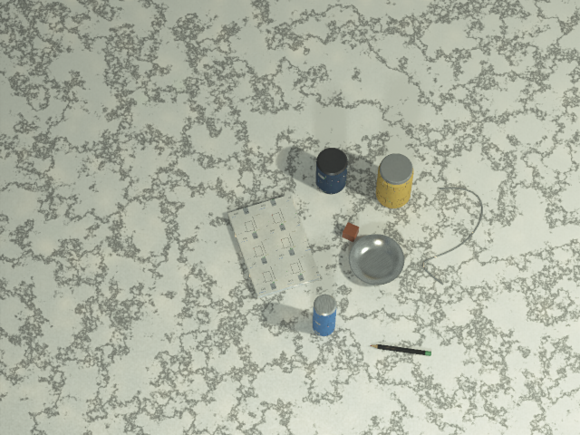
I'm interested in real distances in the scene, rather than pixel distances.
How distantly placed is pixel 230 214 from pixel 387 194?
0.377 metres

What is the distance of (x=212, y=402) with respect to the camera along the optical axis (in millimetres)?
4554

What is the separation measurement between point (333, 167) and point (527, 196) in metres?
0.486

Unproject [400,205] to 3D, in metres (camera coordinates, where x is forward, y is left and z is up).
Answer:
(4.752, -0.263, 0.029)

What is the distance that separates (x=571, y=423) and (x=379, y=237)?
24.72 inches

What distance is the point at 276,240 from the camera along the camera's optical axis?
15.462 feet

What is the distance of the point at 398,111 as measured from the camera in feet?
16.019

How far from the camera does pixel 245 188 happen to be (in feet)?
15.708

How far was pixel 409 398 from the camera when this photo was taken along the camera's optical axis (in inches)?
179.65

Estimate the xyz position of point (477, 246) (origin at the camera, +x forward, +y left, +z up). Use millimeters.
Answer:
(4729, -446, -68)

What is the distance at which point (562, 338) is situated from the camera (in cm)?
462.9

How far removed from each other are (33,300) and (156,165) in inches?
17.74

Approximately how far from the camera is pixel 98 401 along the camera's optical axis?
4553 mm

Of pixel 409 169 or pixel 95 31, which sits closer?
pixel 409 169

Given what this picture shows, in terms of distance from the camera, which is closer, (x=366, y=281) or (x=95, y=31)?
(x=366, y=281)

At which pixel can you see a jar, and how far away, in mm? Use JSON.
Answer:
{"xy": [394, 180], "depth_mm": 4644}

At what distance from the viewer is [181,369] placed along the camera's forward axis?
15.055 feet

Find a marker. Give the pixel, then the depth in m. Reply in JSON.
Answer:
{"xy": [402, 350], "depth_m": 4.602}
